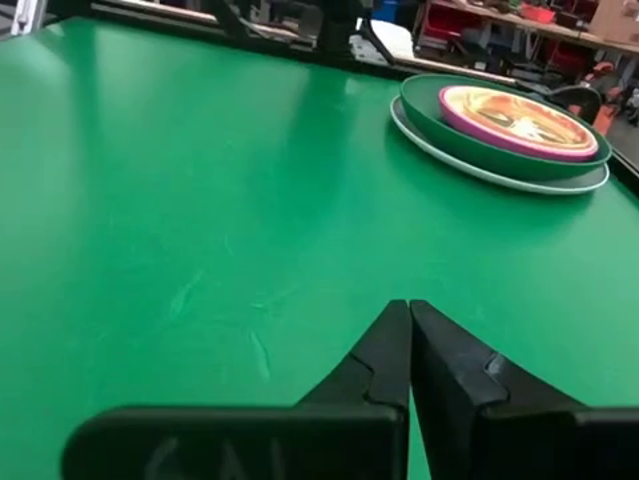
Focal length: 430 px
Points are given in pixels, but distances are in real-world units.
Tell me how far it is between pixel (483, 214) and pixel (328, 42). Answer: approx 0.40 m
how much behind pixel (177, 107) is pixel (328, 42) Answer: Close to 0.18 m.
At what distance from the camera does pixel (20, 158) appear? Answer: 0.34 m or so.
